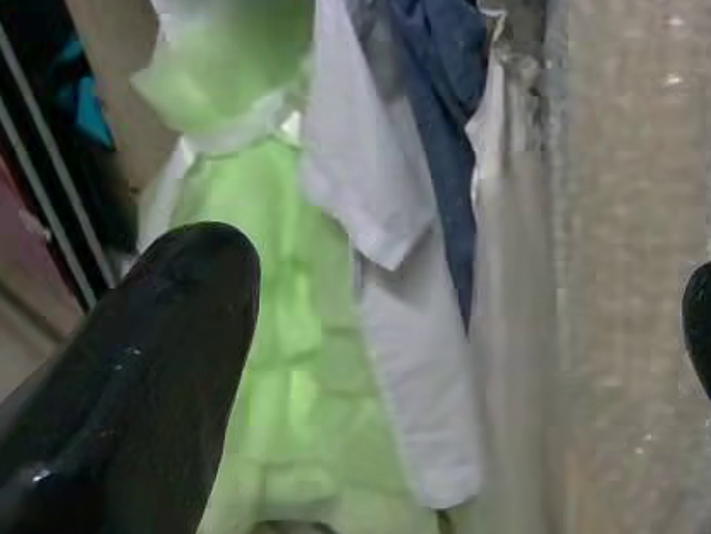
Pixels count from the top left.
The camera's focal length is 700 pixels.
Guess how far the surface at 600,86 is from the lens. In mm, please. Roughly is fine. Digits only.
208
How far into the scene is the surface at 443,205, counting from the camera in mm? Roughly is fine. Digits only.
427
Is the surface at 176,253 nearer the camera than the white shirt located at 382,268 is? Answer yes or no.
yes
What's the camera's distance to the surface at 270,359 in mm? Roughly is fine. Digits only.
683
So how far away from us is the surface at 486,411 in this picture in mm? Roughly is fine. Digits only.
473
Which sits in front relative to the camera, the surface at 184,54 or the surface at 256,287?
surface at 256,287
